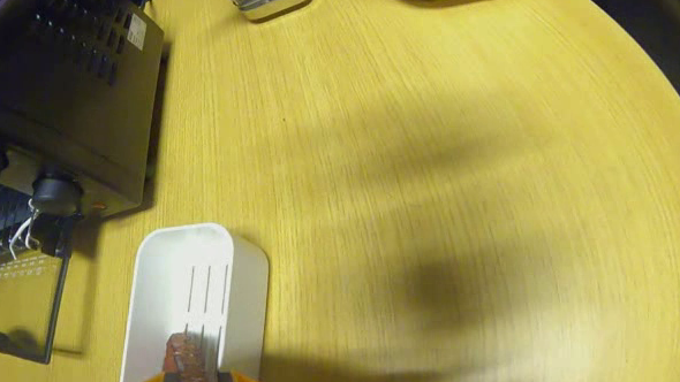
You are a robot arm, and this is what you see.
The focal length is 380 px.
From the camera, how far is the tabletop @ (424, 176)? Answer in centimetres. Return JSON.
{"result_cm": 22}

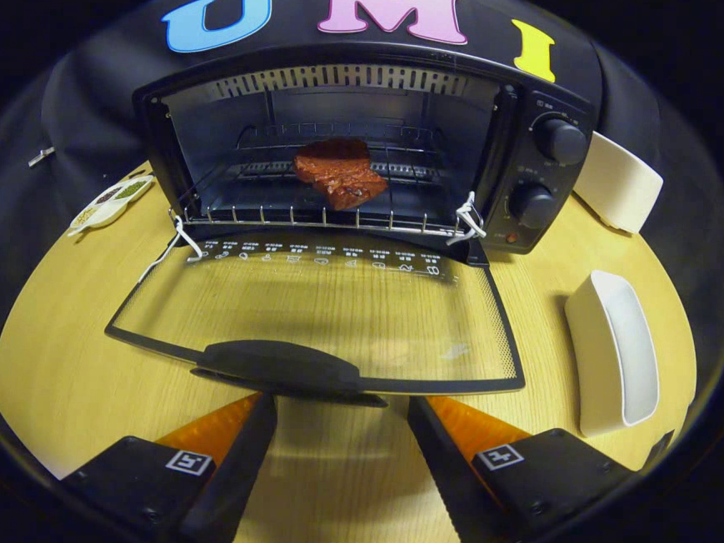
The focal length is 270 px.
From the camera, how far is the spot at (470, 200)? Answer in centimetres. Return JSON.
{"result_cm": 19}

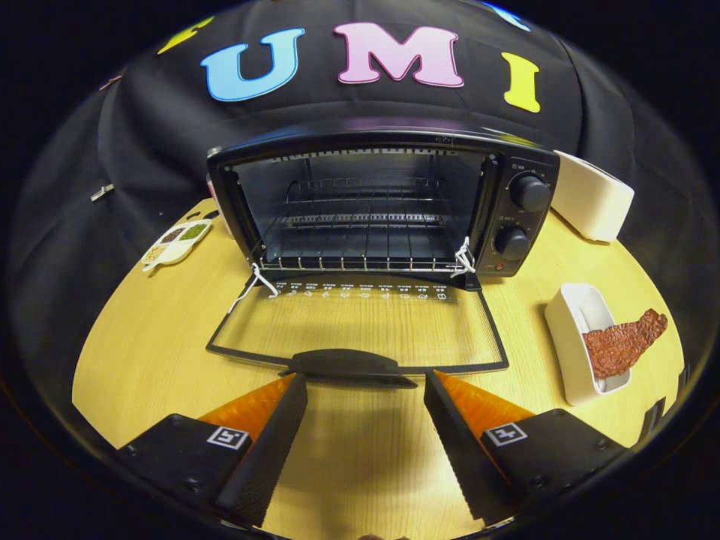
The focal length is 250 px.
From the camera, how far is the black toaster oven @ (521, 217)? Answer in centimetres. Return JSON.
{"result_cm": 20}

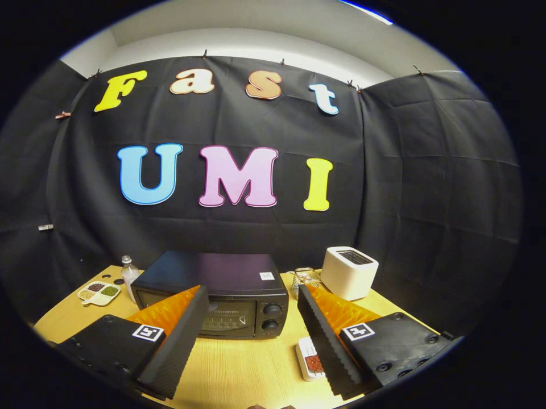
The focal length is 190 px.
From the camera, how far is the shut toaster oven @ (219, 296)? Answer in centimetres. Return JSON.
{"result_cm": 30}

